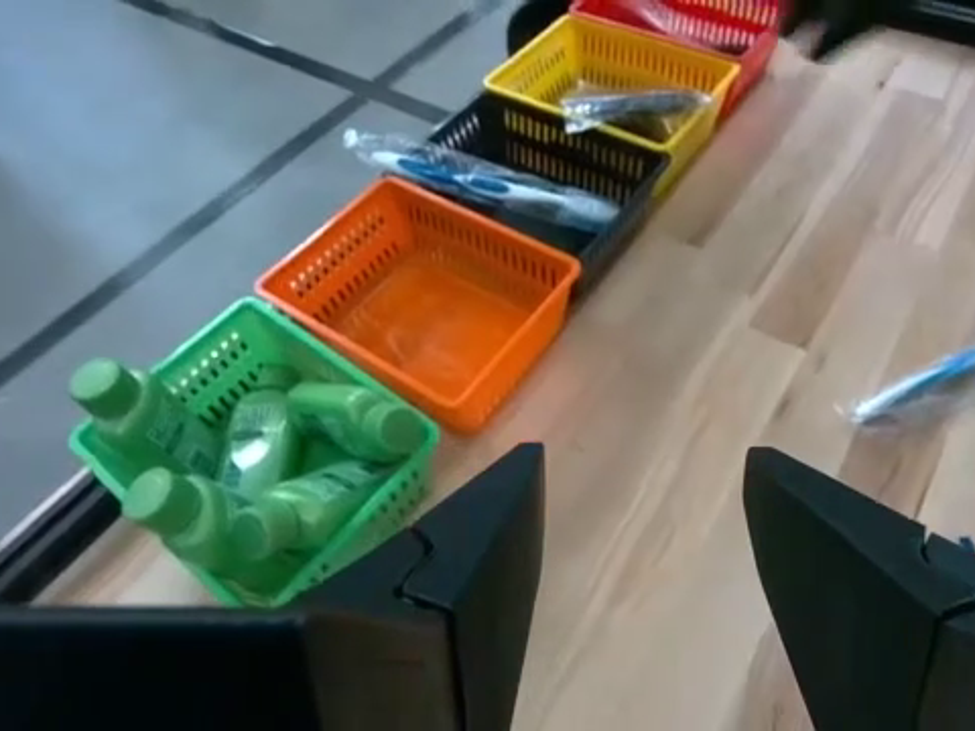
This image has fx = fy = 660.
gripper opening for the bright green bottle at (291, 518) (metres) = 0.03
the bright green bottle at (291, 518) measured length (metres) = 0.06
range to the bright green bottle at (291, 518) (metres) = 0.27
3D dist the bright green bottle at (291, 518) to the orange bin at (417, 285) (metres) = 0.20
